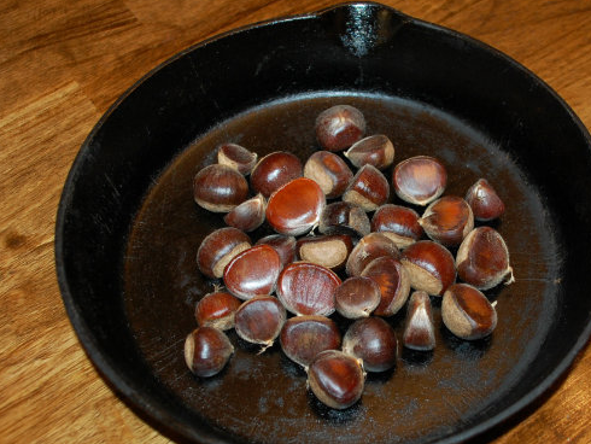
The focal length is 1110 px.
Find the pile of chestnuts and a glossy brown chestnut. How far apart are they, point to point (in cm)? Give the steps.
Pile of chestnuts: at (341, 257), depth ≈ 58.9 cm
Glossy brown chestnut: at (308, 288), depth ≈ 56.8 cm
Offset in the image plane ≈ 2.3 cm
Depth offset = 58.9 − 56.8 = 2.1 cm
Distance = √(offset in the image plane² + depth offset²) = √(2.3² + 2.1²) = 3.1 cm
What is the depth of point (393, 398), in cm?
56.0
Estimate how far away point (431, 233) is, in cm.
60.1
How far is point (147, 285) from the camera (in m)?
0.590
